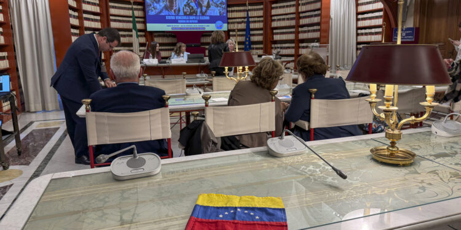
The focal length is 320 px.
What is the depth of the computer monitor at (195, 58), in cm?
699.2
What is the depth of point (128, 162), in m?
1.239
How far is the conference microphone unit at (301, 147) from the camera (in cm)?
145.4
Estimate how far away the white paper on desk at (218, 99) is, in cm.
321.8
